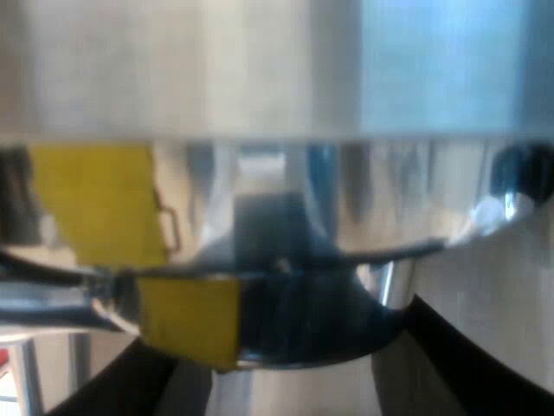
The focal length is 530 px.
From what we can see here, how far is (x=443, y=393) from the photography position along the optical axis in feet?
0.267

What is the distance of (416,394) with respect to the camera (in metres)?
0.095

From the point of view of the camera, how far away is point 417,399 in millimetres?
94

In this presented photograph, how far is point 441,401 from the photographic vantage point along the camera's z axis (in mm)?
83

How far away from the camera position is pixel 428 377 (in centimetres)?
8.8
